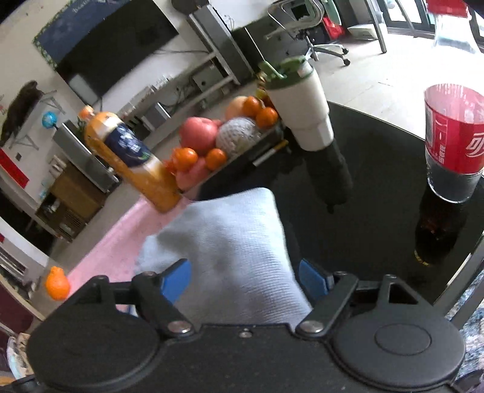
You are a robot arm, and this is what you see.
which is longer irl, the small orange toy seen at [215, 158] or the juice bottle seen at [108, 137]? juice bottle
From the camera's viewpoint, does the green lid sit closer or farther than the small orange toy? closer
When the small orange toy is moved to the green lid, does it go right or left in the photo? right
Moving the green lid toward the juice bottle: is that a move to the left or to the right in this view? left
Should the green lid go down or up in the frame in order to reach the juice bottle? down
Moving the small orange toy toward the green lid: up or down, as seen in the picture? up
